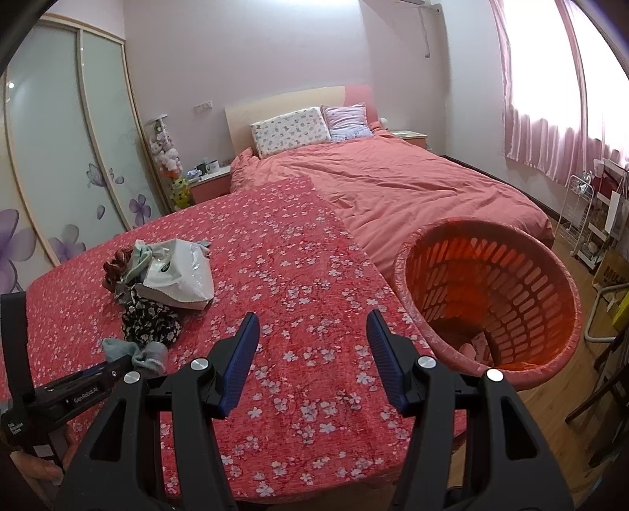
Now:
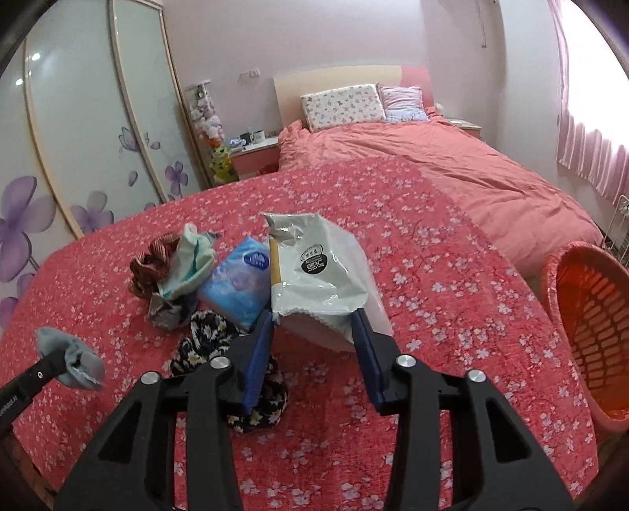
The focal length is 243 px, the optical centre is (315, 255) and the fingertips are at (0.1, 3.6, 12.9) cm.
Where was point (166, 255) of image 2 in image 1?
[125, 258]
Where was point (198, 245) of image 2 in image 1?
[142, 249]
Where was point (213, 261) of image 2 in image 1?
[149, 256]
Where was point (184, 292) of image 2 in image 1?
[133, 276]
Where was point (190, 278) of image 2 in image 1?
[136, 269]
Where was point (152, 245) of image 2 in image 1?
[116, 253]
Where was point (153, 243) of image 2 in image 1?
[117, 252]
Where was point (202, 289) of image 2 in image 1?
[143, 275]
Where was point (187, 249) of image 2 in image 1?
[137, 254]
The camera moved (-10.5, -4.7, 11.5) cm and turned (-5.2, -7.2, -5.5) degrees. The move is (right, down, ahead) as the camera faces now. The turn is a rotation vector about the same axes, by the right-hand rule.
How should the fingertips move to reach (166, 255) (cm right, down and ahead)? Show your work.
Same point in image 1: (125, 258)
Lens distortion: too large to triangulate
Depth ~ 18.5 cm
Right of the camera ~ -13.1 cm
Down from the camera ~ 0.0 cm
Offset = (right, down, depth) - fingertips = (-13.1, 0.0, 18.5) - (0.1, 3.6, 12.9) = (-13.2, -3.6, 5.6) cm
If I closed now, would that point be between the fingertips? no
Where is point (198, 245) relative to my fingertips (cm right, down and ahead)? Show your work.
Same point in image 1: (142, 249)
Lens distortion: too large to triangulate
Depth ~ 19.1 cm
Right of the camera ~ -10.0 cm
Down from the camera ~ -0.8 cm
Offset = (right, down, depth) - fingertips = (-10.0, -0.8, 19.1) - (0.1, 3.6, 12.9) = (-10.1, -4.4, 6.2) cm
If I closed now, would that point be between the fingertips? no
